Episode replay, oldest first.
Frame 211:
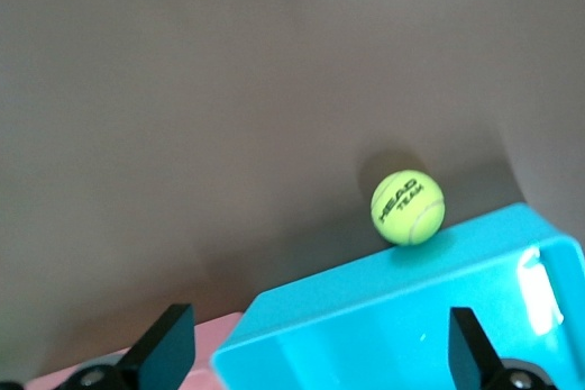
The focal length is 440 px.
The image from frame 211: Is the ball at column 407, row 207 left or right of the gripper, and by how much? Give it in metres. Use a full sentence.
The lateral shift required before the jaws line up with the ball at column 407, row 207 is 0.059 metres right.

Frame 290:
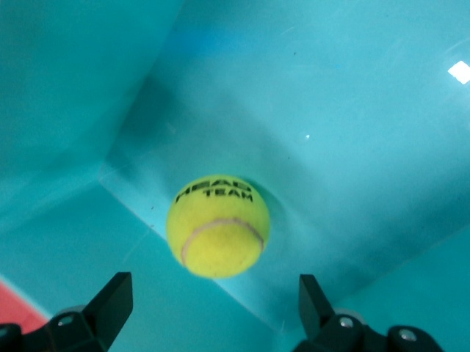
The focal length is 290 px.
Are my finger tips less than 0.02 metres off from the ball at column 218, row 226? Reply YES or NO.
NO

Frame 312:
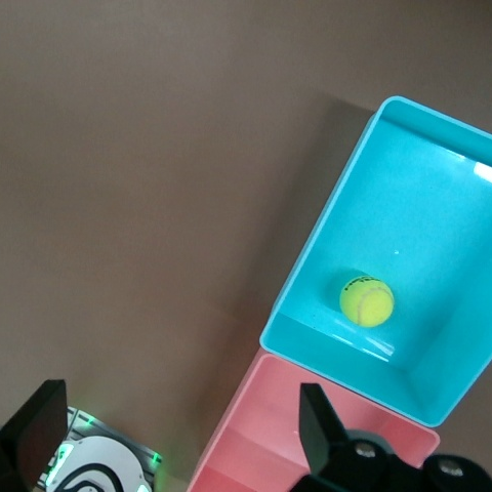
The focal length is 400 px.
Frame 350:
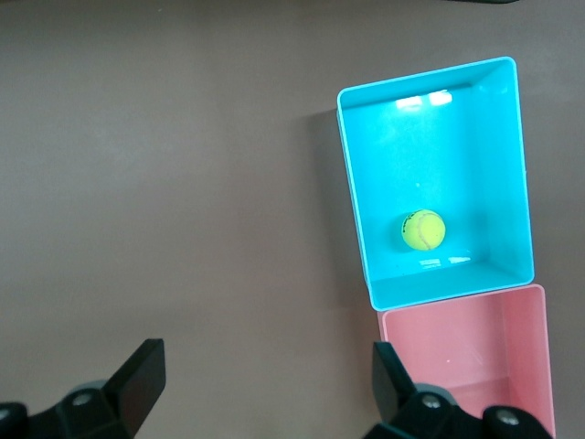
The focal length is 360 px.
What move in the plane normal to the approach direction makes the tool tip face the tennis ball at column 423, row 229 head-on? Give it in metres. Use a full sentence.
Aiming the tool tip at the tennis ball at column 423, row 229 without moving forward requires 0.212 metres right and 0.003 metres up.

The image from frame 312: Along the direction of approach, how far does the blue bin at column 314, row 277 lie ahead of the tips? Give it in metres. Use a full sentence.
The blue bin at column 314, row 277 lies ahead of the gripper tips, along the gripper axis, by 0.395 metres.

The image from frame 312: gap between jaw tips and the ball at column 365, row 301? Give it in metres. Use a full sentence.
The separation between the fingertips and the ball at column 365, row 301 measures 0.386 metres.

